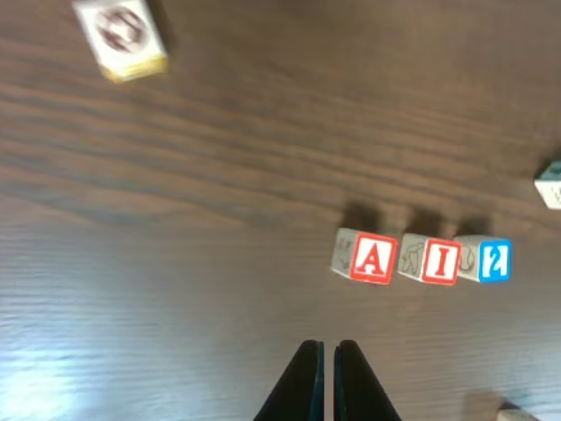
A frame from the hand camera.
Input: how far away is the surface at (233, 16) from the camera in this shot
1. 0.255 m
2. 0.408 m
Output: 1. 0.255 m
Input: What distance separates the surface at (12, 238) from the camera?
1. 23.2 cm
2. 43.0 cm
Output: 1. 23.2 cm
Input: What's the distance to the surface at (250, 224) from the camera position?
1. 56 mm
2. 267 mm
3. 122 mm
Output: 2. 267 mm
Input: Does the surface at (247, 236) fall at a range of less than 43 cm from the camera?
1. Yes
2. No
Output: 1. Yes
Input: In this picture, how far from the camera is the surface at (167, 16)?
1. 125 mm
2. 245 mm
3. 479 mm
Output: 2. 245 mm
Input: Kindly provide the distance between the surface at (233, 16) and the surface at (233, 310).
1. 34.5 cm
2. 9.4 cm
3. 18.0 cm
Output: 3. 18.0 cm
